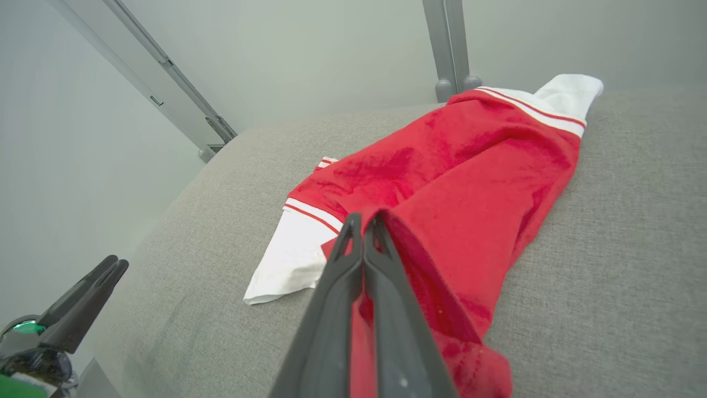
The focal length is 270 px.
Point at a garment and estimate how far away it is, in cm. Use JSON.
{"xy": [465, 176], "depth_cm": 23.0}
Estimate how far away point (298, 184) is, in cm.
35.4
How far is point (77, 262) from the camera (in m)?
0.715
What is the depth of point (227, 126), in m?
1.220
